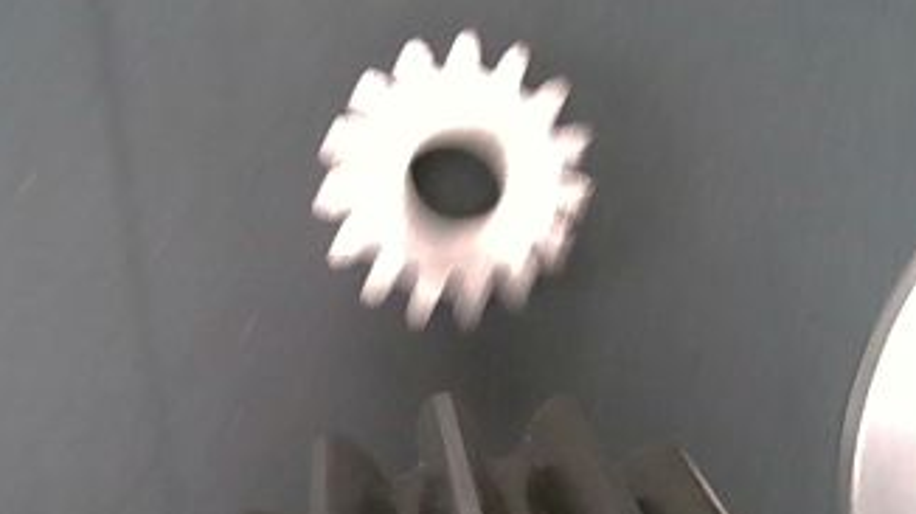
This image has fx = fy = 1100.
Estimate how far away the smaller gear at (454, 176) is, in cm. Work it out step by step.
True size ~ 4.7 cm
Edges: (404, 284), (517, 45)
Size in pixels = sqrt((517 - 404)**2 + (284 - 45)**2) = 264 px
Depth = focal length * true size / size in pixels = 1100 * 4.7 / 264 = 19.6 cm
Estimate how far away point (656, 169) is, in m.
0.201
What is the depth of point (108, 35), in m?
0.197
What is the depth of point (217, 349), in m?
0.208
